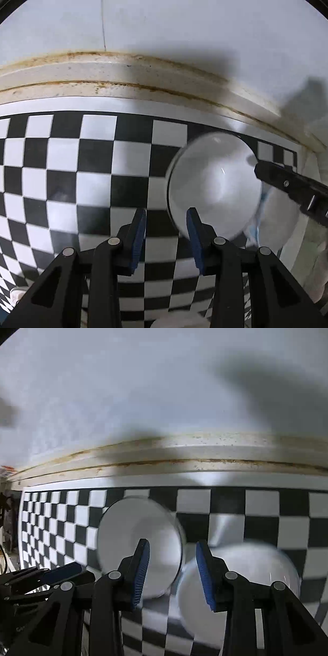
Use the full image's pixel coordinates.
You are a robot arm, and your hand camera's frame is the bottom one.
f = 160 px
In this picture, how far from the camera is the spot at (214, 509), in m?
roughly 0.185 m
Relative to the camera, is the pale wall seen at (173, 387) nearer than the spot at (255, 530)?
yes
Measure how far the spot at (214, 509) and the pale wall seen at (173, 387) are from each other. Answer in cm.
roughly 13.6 cm
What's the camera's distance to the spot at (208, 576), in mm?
roughly 77 mm
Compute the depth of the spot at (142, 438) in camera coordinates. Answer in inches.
roughly 7.6 in
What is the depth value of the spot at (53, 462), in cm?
roughly 30.1 cm
